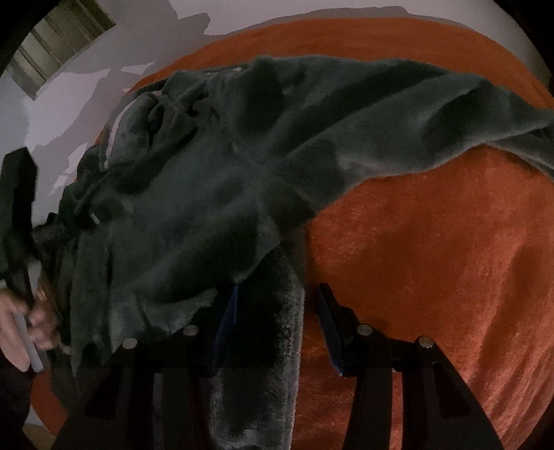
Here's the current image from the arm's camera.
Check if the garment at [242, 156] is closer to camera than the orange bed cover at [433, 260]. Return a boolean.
false

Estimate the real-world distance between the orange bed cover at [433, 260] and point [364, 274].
Somewhere around 5.0 cm.

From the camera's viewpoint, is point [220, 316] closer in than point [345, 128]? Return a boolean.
true

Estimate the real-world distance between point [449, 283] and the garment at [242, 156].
It's about 17.3 cm.

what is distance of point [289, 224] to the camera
I'd say 13.1 cm.

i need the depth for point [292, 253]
Around 12.9 cm.

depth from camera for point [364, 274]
Depth: 12.5 cm.

